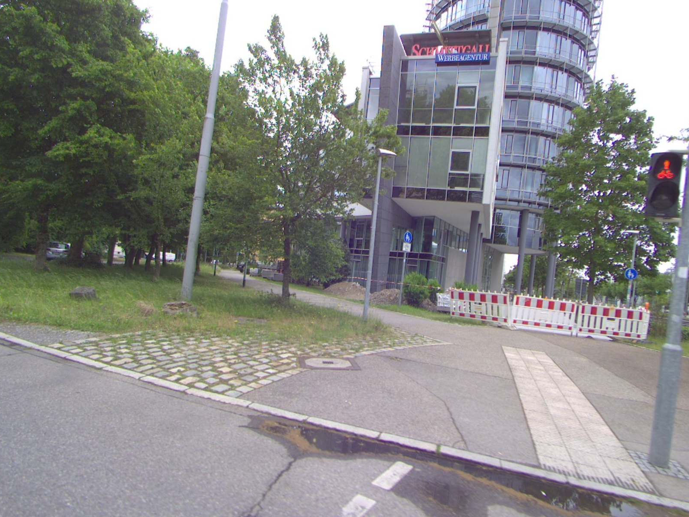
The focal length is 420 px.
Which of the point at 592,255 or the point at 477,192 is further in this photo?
the point at 477,192

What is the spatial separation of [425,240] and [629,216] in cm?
2136

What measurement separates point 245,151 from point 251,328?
4.02 meters

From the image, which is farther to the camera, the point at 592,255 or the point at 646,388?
the point at 592,255

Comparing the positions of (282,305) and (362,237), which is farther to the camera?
(362,237)

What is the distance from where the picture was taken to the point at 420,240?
33205 millimetres

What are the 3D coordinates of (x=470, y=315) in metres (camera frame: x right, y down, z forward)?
(4.22, 1.82, 14.07)

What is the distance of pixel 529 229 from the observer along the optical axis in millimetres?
45355

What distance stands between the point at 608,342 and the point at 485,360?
7599 mm

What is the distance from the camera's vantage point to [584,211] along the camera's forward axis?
20077 millimetres

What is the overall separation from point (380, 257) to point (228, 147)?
54.5 feet

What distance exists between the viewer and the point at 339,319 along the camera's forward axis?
33.8 ft

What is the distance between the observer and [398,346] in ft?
24.9

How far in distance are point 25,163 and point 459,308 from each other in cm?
1484

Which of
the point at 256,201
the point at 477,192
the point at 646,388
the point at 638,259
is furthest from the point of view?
the point at 477,192

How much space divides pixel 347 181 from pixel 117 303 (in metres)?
5.50

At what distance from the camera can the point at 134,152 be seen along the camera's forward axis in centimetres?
1209

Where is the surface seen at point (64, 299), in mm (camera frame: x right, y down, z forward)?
(-5810, 819, 8967)

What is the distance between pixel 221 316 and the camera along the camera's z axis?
28.8ft

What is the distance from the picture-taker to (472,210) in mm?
27482

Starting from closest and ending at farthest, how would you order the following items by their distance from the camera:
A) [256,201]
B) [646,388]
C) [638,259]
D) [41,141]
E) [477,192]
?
[646,388] → [256,201] → [41,141] → [638,259] → [477,192]

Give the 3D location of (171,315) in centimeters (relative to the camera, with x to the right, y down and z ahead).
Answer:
(-319, 101, 789)

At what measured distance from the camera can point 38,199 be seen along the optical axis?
14.2 m
